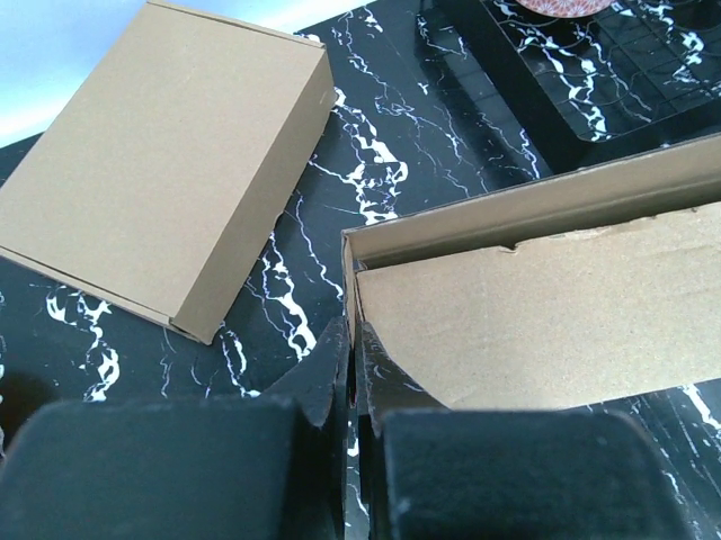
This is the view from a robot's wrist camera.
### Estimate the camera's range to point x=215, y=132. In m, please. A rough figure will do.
~0.34 m.

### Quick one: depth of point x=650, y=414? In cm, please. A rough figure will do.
~31 cm.

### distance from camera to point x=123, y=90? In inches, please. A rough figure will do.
~14 in.

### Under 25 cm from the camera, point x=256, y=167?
No.

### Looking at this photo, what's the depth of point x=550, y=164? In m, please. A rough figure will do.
~0.36 m.

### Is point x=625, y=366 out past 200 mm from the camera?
No.

